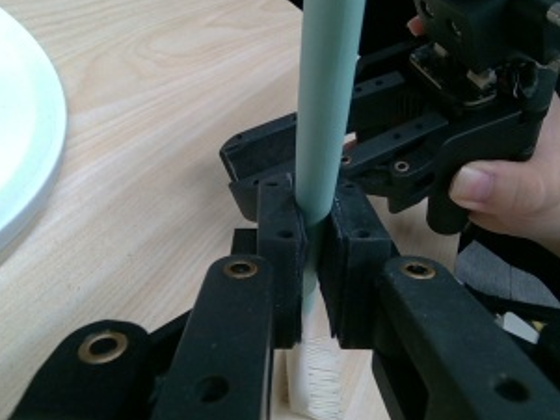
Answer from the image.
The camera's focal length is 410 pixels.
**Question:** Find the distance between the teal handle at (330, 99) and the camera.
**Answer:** 2.9 inches

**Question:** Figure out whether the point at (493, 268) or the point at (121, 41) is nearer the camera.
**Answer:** the point at (121, 41)

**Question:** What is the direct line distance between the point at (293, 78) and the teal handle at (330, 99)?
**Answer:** 10.8 inches

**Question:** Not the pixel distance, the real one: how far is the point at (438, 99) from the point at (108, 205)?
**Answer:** 6.1 inches

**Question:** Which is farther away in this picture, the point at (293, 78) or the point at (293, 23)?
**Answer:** the point at (293, 23)

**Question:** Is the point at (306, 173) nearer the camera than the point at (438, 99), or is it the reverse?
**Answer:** the point at (306, 173)

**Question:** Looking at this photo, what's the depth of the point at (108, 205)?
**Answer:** 7.5 inches

